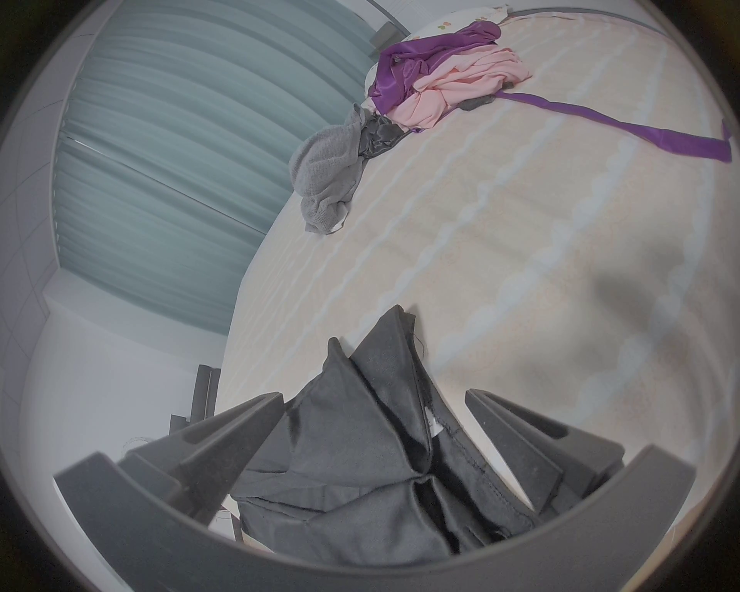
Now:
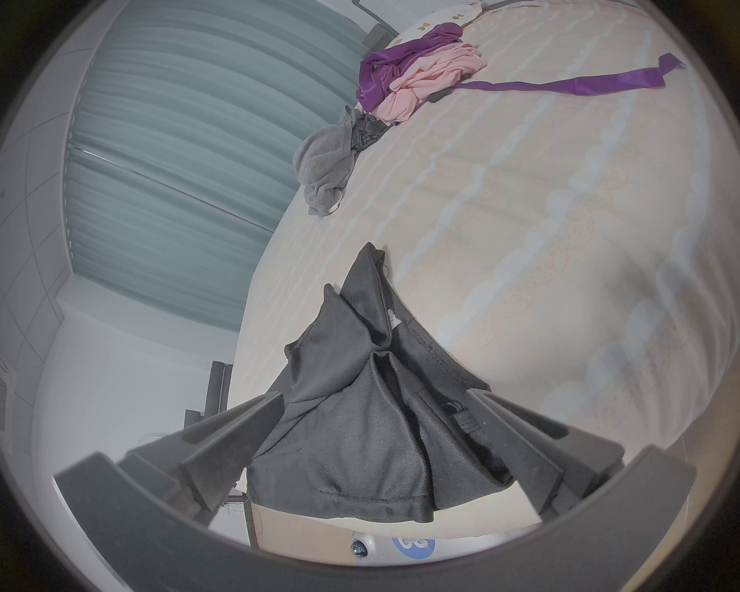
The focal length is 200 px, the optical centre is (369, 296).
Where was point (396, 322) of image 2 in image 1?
[436, 428]
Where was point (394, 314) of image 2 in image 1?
[433, 416]
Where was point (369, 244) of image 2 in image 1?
[397, 308]
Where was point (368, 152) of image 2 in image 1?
[380, 161]
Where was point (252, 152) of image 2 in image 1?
[246, 149]
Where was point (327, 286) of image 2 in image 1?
[333, 340]
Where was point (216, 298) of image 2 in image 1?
[203, 300]
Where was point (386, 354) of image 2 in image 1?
[428, 479]
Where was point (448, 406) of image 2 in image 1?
[495, 534]
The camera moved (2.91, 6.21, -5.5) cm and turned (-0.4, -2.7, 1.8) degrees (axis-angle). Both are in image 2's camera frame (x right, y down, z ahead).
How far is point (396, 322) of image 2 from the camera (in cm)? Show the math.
Match in image 1: (436, 428)
Lens distortion: too large to triangulate
Depth ≈ 16.7 cm
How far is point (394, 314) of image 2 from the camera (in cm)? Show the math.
Match in image 1: (433, 416)
Lens distortion: too large to triangulate
Depth ≈ 17.1 cm
